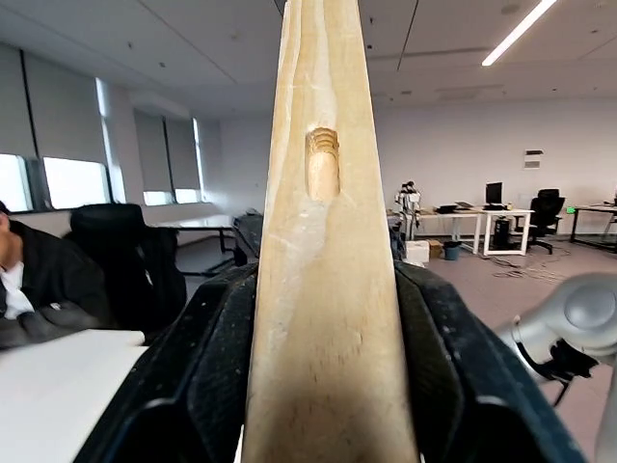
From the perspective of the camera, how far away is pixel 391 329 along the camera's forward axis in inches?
2.73

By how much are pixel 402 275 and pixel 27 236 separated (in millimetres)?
1252

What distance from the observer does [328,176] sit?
3.42 inches

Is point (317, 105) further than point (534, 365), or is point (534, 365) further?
point (534, 365)

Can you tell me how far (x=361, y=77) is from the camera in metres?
0.11

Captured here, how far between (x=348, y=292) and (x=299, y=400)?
26mm

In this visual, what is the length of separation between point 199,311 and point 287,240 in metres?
0.03

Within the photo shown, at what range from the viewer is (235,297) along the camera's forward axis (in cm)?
6.9

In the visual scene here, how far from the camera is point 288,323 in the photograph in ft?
0.23

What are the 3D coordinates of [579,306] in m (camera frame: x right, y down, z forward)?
(0.232, 0.050, 0.256)

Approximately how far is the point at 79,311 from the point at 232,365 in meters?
1.08

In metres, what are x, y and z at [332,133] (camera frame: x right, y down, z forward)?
(0.005, -0.037, 0.094)

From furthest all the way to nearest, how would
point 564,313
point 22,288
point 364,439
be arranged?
1. point 22,288
2. point 564,313
3. point 364,439

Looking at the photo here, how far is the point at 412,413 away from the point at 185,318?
5.3 centimetres

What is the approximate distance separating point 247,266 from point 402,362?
0.167 feet

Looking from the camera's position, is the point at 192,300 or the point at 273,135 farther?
the point at 273,135

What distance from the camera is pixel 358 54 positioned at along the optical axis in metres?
0.11

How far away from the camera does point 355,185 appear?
3.37 inches

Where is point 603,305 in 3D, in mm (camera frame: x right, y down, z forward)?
(240, 47, 241)

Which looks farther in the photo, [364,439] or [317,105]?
[317,105]

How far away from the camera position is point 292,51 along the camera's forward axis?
0.358 feet

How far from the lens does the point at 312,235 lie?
0.08 m

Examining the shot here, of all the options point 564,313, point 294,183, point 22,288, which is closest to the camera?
point 294,183
